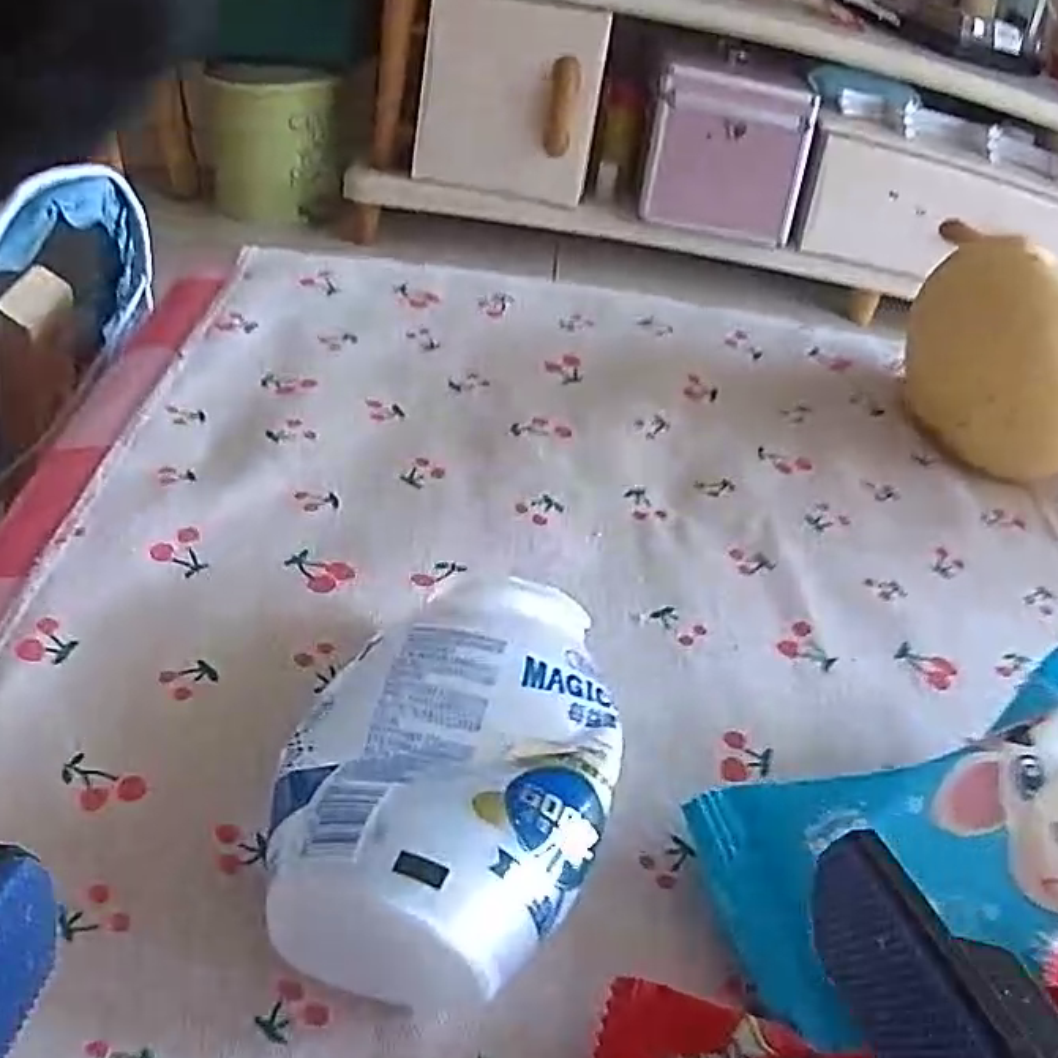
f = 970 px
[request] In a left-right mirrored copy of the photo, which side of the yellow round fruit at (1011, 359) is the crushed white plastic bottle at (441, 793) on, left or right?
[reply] right
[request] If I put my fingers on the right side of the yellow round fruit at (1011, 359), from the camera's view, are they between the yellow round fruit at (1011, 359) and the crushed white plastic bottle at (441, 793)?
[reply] no
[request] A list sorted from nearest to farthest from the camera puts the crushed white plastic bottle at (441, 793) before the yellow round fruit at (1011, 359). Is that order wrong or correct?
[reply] correct
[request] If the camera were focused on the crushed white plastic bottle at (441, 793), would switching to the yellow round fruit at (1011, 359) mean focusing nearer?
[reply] no
